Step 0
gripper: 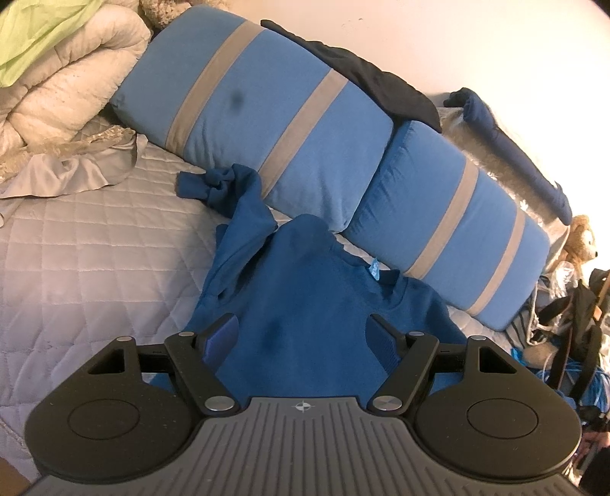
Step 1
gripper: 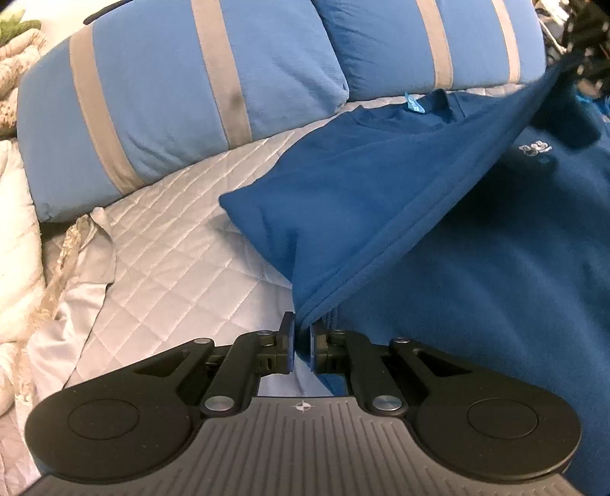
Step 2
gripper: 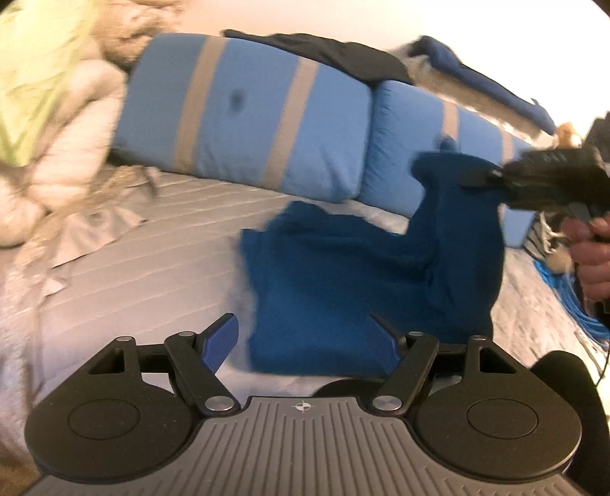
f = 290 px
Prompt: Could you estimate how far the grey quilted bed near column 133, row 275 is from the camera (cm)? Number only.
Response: 31.9

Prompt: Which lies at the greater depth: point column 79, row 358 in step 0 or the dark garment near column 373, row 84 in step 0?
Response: dark garment near column 373, row 84 in step 0

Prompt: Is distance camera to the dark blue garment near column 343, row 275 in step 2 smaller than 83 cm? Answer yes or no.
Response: yes

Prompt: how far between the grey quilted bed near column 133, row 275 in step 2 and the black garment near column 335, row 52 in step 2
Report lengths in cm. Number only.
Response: 64.0

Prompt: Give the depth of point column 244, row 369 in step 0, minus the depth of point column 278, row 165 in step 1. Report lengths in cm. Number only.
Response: -9.2

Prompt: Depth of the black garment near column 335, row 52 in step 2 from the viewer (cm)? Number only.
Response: 55.7

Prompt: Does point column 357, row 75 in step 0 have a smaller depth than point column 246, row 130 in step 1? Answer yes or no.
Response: no

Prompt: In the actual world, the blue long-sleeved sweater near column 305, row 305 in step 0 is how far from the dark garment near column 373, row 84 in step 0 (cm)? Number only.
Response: 49.9

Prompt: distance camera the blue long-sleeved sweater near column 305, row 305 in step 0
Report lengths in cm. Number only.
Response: 34.1

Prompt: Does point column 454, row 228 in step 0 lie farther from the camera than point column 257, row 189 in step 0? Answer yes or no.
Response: yes

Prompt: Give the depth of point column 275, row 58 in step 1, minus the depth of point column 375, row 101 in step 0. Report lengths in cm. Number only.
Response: -18.7

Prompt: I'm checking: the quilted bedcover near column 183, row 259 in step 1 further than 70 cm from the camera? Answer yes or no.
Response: no

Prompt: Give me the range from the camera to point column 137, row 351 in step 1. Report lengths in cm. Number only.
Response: 21.4

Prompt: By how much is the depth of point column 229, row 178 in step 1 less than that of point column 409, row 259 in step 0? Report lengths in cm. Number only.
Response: 22.0

